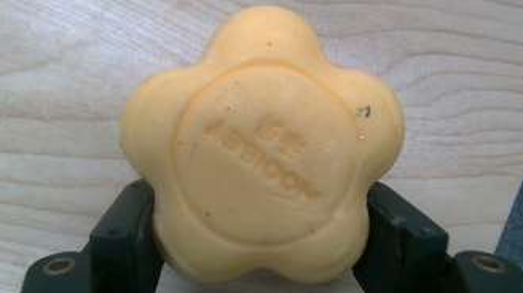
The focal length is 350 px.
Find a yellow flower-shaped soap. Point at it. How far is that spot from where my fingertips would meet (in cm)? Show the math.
Where the fingertips would meet: pixel (261, 211), depth ≈ 11.2 cm
Yellow flower-shaped soap: pixel (263, 129), depth ≈ 6.1 cm
Forward = object depth − fingertip depth = 6.1 − 11.2 = -5.1 cm
Right of the fingertips ≈ -0.4 cm
Down from the fingertips ≈ -1.7 cm
Total distance = √(forward² + right² + down²) = √((-5.1)² + (-0.4)² + (-1.7)²) = 5.4 cm
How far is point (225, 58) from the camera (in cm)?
6.5
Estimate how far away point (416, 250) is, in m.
0.067
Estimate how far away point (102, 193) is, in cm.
11.2
